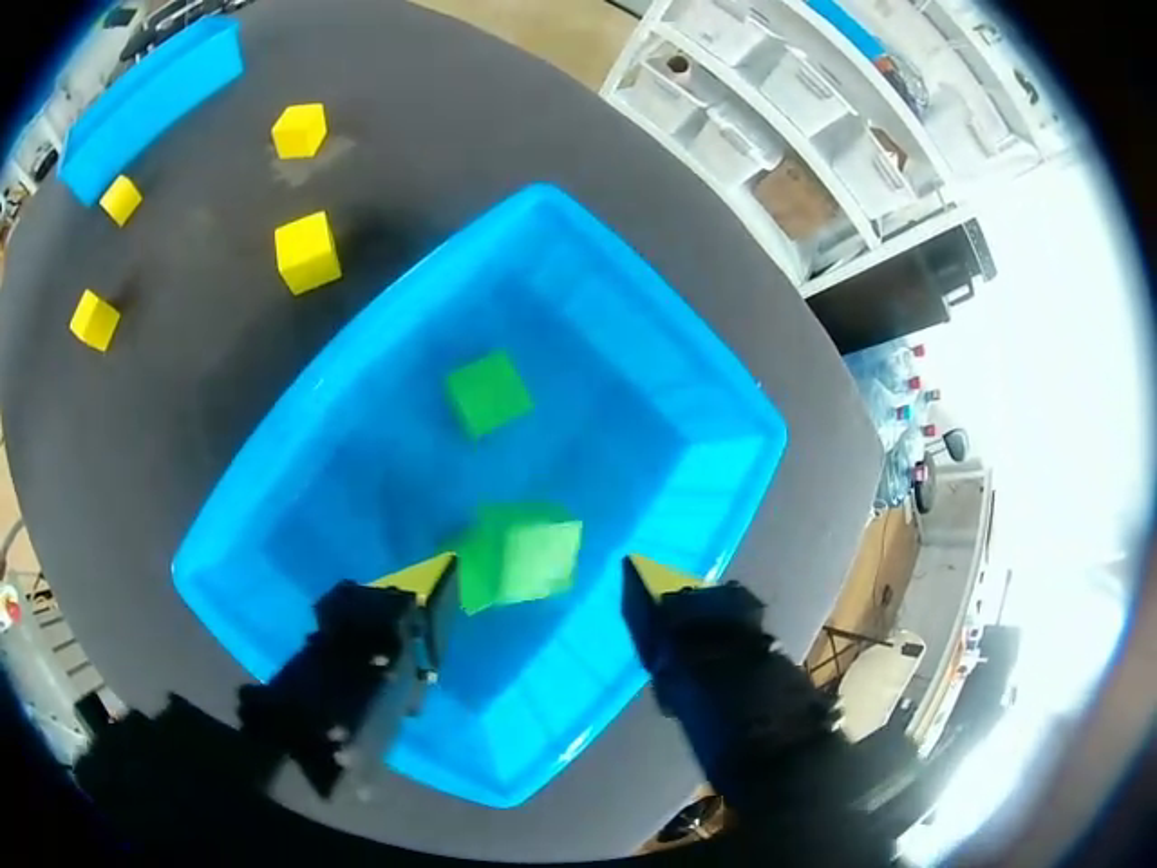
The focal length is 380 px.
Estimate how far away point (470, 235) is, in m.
0.127
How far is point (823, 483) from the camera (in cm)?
26.4
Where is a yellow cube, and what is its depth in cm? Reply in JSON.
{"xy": [308, 252], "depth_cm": 14.7}
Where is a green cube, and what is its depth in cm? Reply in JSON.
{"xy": [489, 393], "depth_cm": 15.8}
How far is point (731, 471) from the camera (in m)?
0.171
